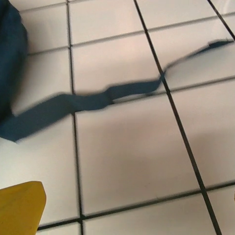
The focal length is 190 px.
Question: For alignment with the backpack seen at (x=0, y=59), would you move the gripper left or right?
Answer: left

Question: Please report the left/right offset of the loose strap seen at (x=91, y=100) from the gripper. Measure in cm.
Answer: left by 4.7 cm

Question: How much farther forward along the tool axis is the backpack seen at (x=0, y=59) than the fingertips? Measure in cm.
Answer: 12.3 cm

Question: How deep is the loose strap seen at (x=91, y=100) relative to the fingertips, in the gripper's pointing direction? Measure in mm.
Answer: 121 mm

